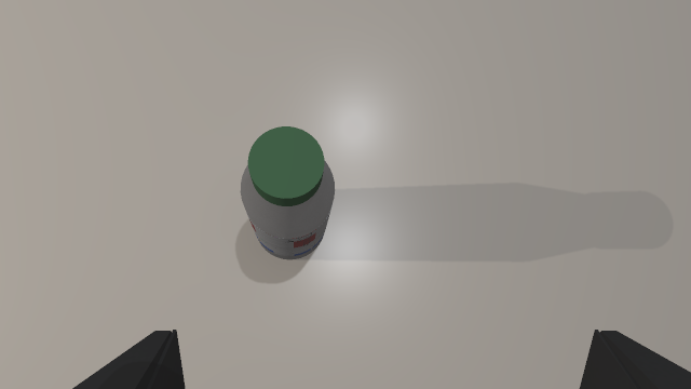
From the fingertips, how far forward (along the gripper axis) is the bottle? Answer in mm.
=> 104 millimetres
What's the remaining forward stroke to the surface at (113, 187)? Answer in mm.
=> 214 millimetres
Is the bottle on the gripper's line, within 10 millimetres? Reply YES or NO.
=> NO
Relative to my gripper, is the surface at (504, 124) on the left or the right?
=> right
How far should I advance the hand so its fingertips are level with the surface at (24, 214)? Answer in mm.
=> 200 millimetres
